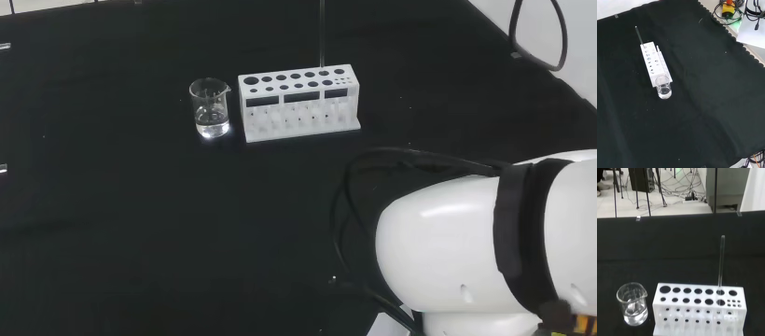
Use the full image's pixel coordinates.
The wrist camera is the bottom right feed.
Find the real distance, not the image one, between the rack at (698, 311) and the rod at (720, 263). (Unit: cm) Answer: 13.3cm
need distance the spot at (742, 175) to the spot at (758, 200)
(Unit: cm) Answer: 83.1cm
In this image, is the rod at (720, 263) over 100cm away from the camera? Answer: No
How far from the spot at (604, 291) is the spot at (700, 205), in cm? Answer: 224.9cm
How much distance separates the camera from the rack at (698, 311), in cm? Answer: 52.9cm
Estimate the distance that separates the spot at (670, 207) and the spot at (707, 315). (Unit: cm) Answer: 234.4cm
